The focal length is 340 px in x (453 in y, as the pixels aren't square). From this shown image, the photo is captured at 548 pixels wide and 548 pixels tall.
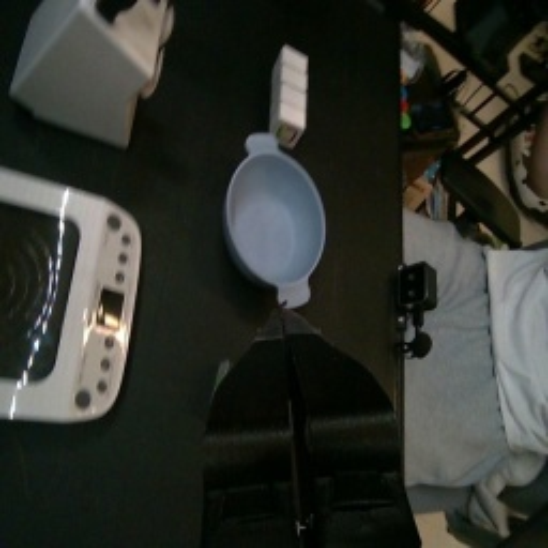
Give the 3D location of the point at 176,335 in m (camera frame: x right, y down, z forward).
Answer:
(-0.103, 0.046, 0.350)

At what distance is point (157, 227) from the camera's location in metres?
0.366

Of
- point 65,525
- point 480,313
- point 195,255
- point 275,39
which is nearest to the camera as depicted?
point 65,525

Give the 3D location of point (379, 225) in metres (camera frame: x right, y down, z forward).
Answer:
(0.152, -0.055, 0.487)

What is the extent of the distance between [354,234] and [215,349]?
227mm

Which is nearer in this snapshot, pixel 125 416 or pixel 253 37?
pixel 125 416

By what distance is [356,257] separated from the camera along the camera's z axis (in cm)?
45.9

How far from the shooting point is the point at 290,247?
415 mm

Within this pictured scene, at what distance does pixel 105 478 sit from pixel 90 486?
0.041ft

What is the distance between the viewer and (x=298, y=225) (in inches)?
16.43

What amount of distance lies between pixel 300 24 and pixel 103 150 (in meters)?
0.333

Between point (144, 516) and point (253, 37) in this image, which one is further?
point (253, 37)

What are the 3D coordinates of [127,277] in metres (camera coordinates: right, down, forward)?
(-0.146, 0.001, 0.331)

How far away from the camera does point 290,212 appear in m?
0.421

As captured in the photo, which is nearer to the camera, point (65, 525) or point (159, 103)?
point (65, 525)

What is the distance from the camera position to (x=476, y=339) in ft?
2.081

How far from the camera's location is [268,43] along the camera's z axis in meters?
0.482

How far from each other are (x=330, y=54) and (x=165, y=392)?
0.444 m

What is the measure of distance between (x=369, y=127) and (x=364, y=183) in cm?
7.8

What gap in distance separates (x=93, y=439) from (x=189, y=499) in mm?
99

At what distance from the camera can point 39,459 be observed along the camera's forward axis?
0.938ft

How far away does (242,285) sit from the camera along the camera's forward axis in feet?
1.276

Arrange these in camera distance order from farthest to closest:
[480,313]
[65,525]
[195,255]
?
[480,313]
[195,255]
[65,525]
